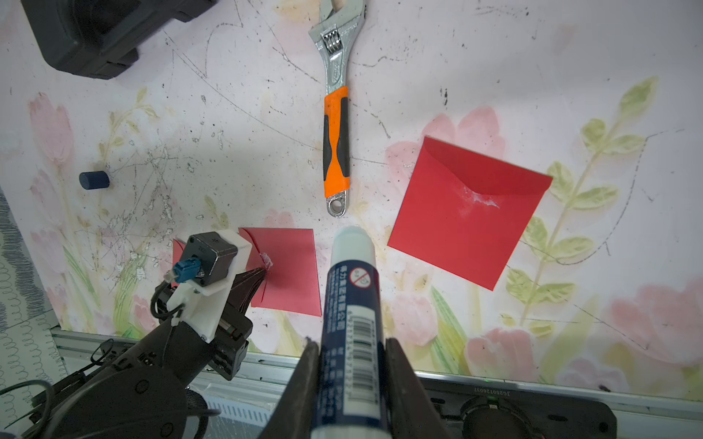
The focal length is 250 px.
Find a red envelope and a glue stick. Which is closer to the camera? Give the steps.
Red envelope: at (472, 198), depth ≈ 22.9 cm
Glue stick: at (350, 404), depth ≈ 6.6 cm
Compare the depths: 6.6 < 22.9
Answer: glue stick
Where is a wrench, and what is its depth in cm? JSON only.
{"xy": [333, 35], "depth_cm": 22.5}
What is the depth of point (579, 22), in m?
0.18
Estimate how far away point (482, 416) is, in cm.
23.2
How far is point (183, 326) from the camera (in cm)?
22.3
